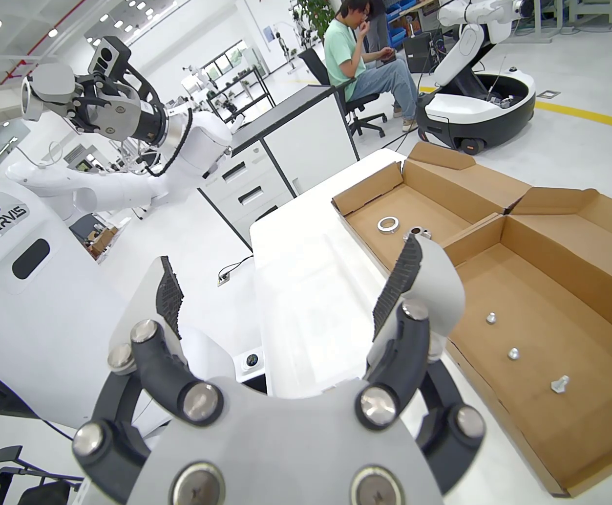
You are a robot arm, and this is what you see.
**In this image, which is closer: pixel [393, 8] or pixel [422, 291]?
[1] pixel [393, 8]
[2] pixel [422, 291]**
2

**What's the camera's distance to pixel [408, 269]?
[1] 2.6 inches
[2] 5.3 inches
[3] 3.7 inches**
3

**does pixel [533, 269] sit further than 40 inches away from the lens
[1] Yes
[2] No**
2

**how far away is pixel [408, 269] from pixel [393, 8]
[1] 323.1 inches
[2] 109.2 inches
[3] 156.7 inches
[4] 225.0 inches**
4

